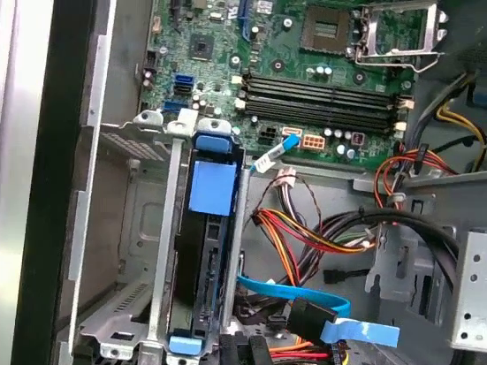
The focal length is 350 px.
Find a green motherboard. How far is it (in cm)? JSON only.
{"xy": [282, 49], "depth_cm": 31.9}
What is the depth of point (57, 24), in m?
0.163
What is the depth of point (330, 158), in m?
0.323
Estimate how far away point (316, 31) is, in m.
0.318
